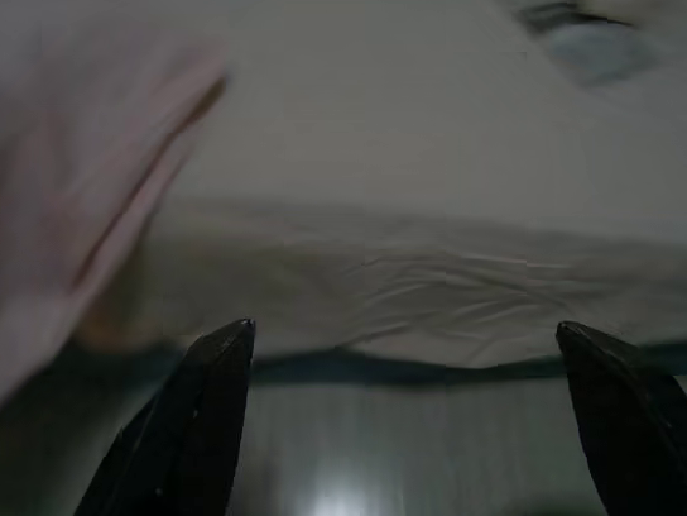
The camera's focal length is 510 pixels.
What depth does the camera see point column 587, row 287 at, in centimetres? I'd say 51.3 cm.
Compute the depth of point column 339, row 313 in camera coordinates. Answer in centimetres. 55.2 cm from the camera.
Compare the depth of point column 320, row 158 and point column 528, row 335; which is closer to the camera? Closer: point column 320, row 158
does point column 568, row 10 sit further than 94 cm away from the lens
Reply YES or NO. NO
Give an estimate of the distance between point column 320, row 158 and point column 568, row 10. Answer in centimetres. roughly 38.7 cm
